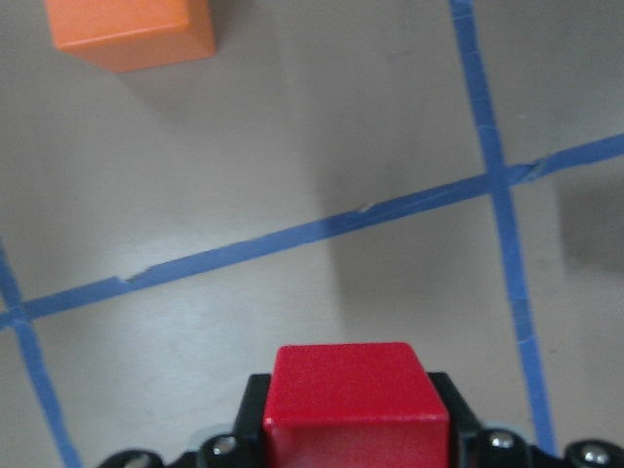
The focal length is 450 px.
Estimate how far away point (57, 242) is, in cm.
22.2
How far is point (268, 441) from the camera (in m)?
0.119
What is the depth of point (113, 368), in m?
0.233
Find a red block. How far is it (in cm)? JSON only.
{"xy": [349, 405], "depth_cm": 12.2}
